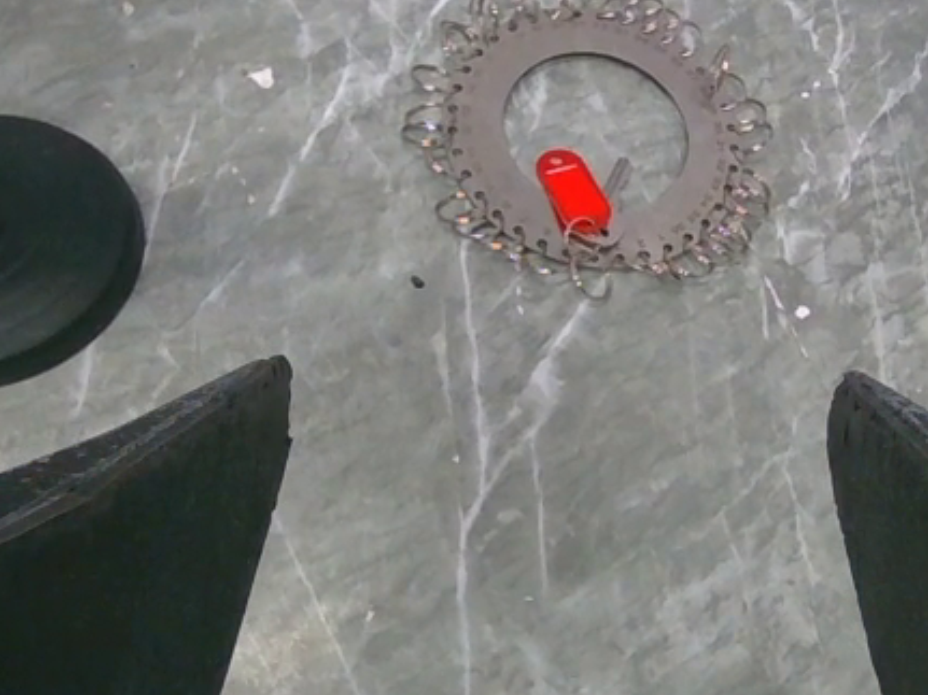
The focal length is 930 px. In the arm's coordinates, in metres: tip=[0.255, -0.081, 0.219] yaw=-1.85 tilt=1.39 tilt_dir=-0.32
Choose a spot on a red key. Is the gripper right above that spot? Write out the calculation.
Red key: pixel (580, 205)
Going straight down, the gripper lands at: (457, 601)
Gap right in the image ~ 0.040 m
Gap up in the image ~ 0.163 m
Image right, in the arm's axes = (cos(yaw), sin(yaw)) = (cos(-1.85), sin(-1.85)) = (-0.276, -0.961)
Image up, in the arm's axes = (-sin(yaw), cos(yaw)) = (0.961, -0.276)
Move = gap right * image right + gap up * image up = 0.040 * (-0.276, -0.961) + 0.163 * (0.961, -0.276) = (0.146, -0.083) m
Target = tip + move = (0.255, -0.081) + (0.146, -0.083) = (0.401, -0.164) m
Distance to move = sqrt(0.146**2 + (-0.083)**2) = 0.168 m
Lined up (within 0.02 m)? 0.168 >= 0.02, so no
